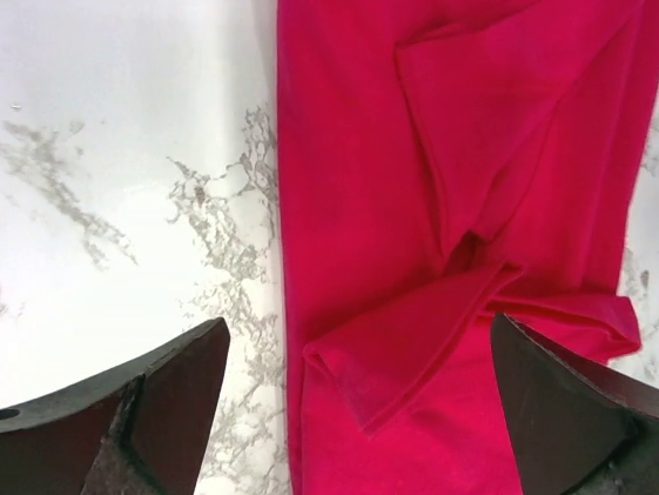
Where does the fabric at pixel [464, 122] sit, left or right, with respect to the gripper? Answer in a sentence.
To line up with the fabric at pixel [464, 122], the gripper must shift right.
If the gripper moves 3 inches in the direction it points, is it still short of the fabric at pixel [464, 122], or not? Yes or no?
Yes.
